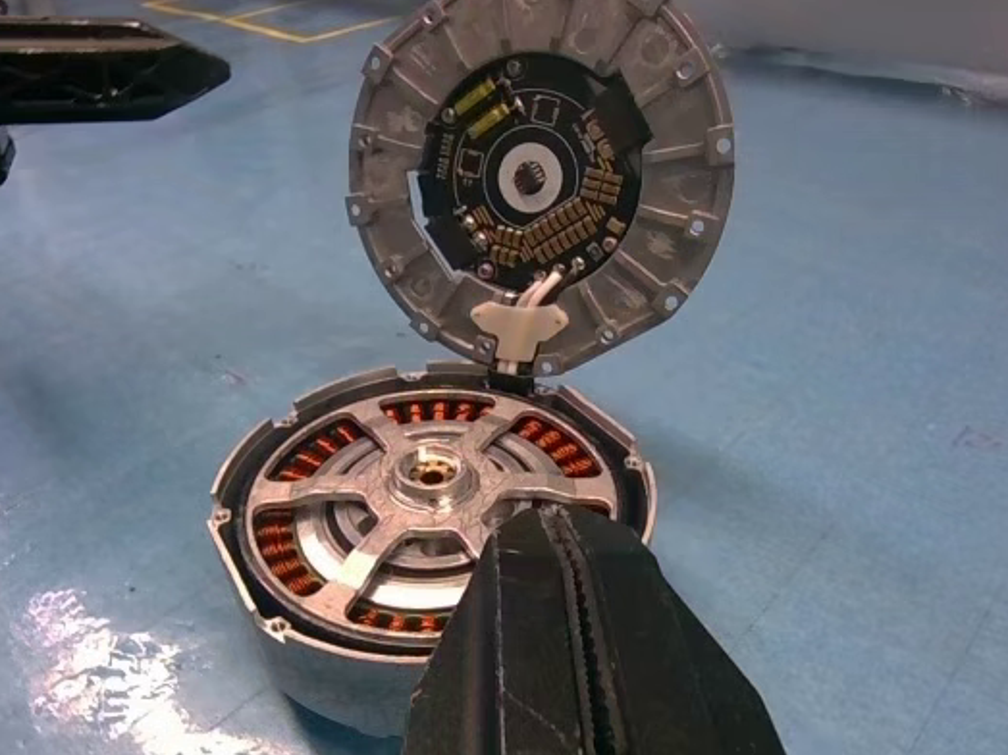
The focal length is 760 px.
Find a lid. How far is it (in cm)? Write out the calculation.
Location: (542, 147)
Edge pixels: (351, 180), (731, 180)
Size in pixels = 731 - 351 = 380 px
Physical size: about 8.6 cm
Depth = focal length * physical size / size in pixels = 760 * 8.6 / 380 = 17.2 cm
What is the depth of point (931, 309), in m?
0.26
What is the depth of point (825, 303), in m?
0.27
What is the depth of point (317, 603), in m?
0.14
